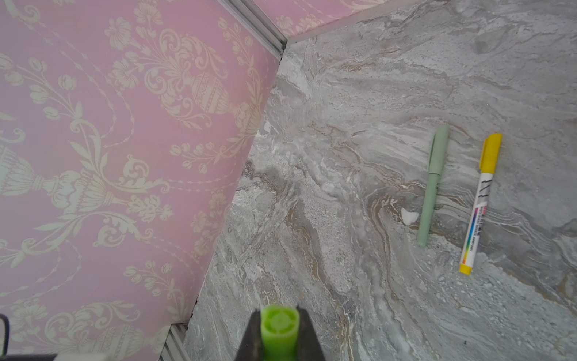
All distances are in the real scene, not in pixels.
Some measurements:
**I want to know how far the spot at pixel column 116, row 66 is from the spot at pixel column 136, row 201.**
24.4 cm

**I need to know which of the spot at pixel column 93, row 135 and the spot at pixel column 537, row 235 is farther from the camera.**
the spot at pixel column 93, row 135

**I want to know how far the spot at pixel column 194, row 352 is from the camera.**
50.2 cm

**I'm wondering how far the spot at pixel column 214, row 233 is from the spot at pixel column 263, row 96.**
36.9 cm

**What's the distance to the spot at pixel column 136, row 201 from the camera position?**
49.6 cm

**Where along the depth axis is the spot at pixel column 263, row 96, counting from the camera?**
67.5 cm

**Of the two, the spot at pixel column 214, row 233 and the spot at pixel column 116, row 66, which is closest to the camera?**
the spot at pixel column 116, row 66

